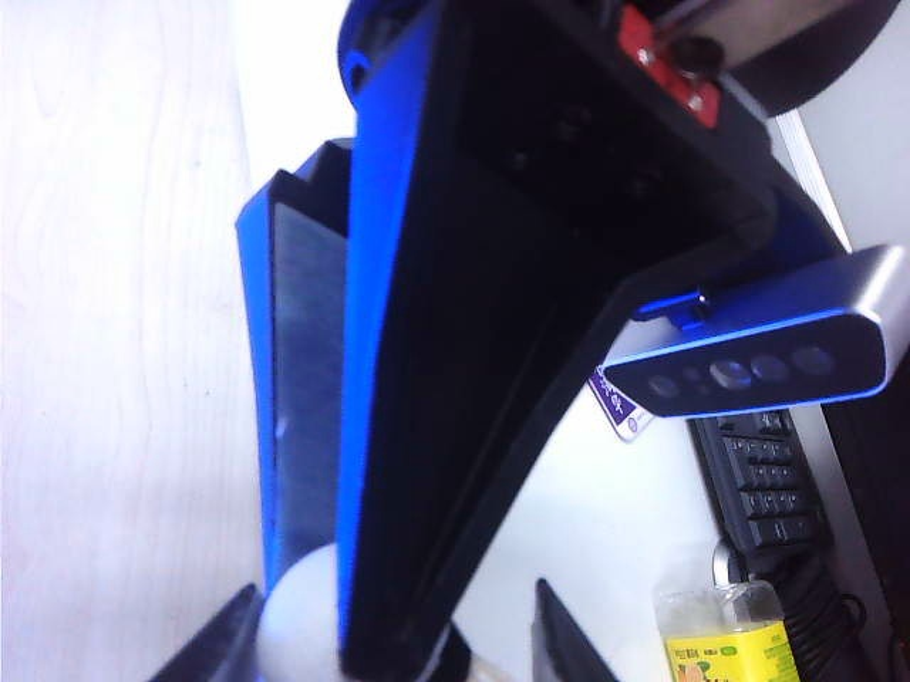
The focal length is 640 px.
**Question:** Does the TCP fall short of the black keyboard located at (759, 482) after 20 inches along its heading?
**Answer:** No

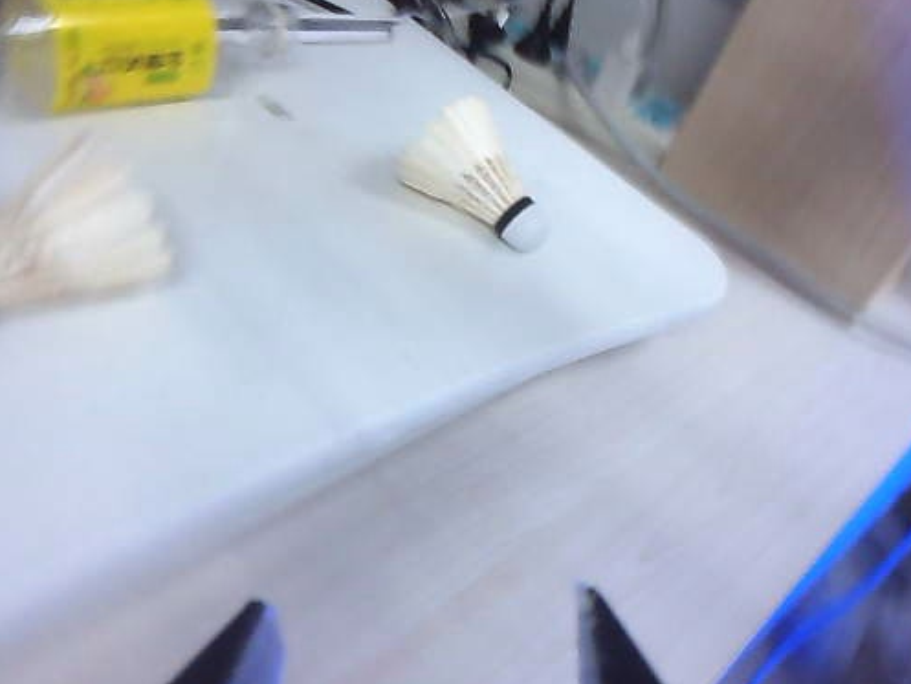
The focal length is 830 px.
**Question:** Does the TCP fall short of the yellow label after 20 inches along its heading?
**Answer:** No

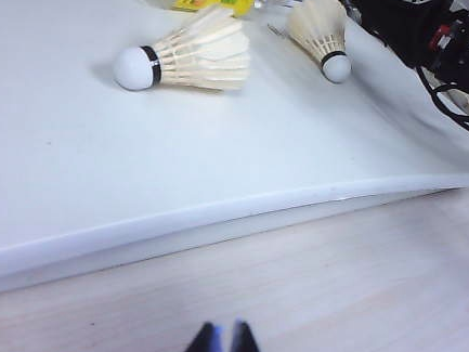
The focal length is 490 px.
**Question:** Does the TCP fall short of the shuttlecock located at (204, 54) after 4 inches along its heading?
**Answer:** Yes

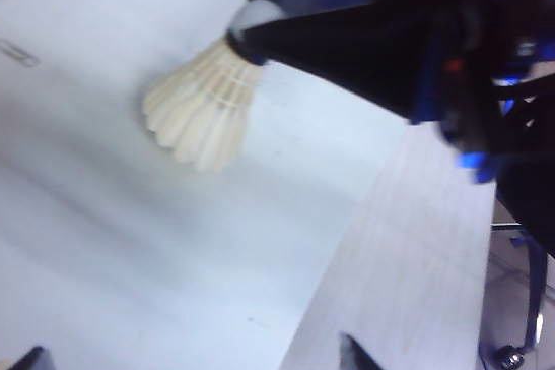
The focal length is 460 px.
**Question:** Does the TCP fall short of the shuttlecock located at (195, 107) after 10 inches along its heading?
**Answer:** No

